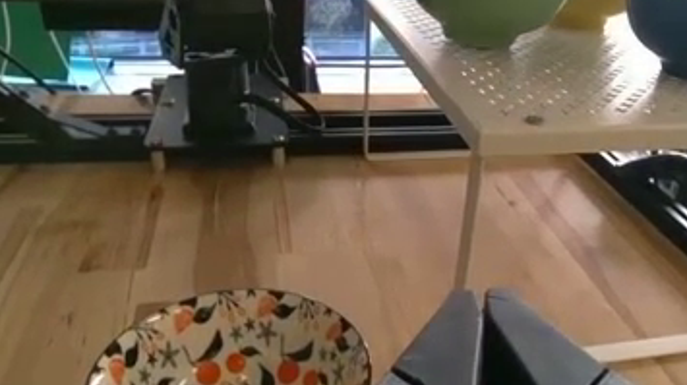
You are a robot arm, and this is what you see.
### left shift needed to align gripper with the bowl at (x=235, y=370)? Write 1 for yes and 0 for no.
1

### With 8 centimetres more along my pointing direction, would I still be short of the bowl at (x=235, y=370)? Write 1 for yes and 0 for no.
1

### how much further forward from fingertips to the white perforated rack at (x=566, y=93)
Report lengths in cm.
24.6 centimetres

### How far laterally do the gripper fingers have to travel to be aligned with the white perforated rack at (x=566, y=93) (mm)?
right by 65 millimetres

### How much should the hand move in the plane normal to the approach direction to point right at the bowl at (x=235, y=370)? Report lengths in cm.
left by 11.0 centimetres, down by 13.7 centimetres

